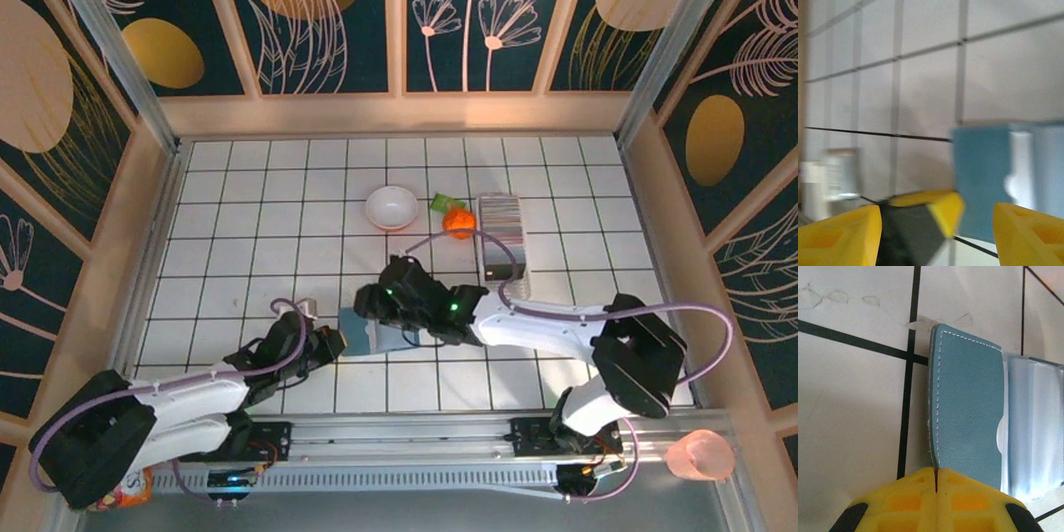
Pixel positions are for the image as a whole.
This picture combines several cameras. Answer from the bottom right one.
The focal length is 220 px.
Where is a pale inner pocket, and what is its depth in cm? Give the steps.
Position in the image: (1036, 427)
Edges: (1029, 358), (1032, 500)
Apparent size = √((1032 − 1029)² + (500 − 358)²) = 142 px
True size ≈ 9.6 cm
Distance from the camera = focal length × true size ÷ apparent size = 220 × 9.6 ÷ 142 = 14.9 cm
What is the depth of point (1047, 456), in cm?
15.9
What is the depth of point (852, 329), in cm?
8.3
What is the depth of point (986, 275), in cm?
13.9
